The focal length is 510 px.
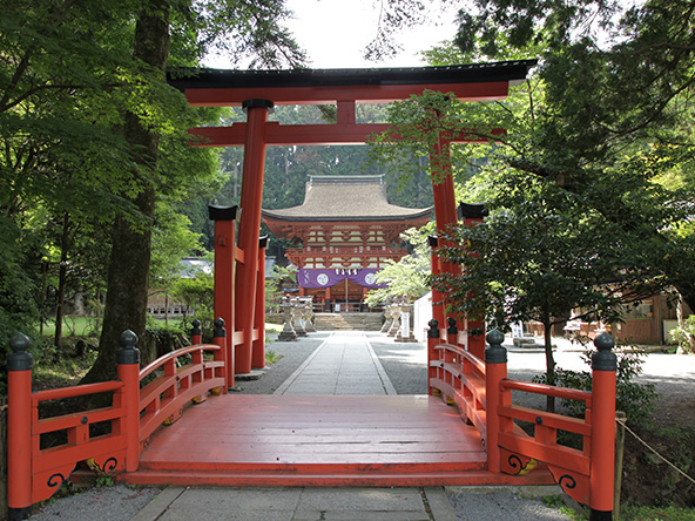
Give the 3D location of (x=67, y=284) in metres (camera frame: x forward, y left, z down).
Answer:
(8.63, 4.73, 0.41)

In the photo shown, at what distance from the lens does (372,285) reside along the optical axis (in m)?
27.9

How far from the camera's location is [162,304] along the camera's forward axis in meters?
23.8

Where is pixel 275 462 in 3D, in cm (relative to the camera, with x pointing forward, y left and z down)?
(347, 49, 138)

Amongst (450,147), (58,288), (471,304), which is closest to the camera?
(471,304)

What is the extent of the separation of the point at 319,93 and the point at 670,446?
6.73m

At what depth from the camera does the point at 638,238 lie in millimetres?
4238

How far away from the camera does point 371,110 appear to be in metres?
44.0

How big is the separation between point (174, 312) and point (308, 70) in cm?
1971

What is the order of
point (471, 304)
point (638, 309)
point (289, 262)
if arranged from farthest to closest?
point (289, 262) → point (638, 309) → point (471, 304)

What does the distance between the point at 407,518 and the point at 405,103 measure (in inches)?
180

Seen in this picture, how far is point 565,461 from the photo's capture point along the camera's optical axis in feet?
9.84

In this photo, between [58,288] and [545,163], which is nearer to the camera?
[545,163]

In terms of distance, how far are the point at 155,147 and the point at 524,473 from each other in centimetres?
451

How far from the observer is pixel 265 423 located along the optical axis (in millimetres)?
4563

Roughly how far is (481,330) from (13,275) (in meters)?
4.52

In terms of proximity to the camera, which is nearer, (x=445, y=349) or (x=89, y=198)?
(x=89, y=198)

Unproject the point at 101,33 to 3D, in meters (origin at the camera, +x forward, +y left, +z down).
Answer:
(5.20, 2.50, -2.31)

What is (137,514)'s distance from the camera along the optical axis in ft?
9.59

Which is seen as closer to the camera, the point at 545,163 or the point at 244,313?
the point at 545,163

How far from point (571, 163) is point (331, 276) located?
77.8 feet

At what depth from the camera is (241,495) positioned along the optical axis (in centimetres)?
321

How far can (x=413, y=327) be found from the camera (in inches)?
745
